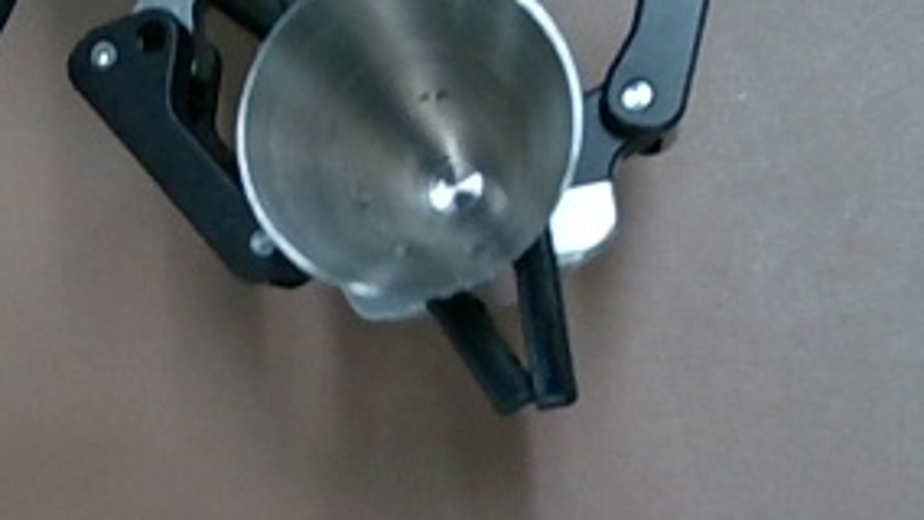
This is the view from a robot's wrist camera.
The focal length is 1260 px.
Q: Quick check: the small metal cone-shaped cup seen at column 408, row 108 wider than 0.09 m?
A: No
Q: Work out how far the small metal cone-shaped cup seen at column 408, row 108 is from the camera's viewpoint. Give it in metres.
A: 0.189 m
